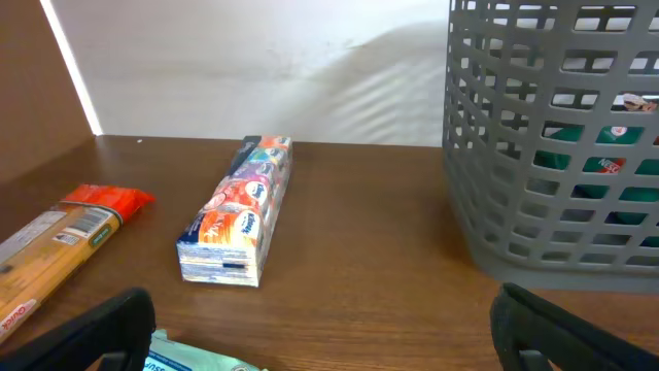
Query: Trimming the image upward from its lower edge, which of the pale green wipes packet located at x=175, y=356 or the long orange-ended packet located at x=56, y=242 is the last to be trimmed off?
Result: the long orange-ended packet
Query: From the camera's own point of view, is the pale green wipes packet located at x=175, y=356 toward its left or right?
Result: left
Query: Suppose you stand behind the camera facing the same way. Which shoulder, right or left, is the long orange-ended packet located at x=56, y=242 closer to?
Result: left
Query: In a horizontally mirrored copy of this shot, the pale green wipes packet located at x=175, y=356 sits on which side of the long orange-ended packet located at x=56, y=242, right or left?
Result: left
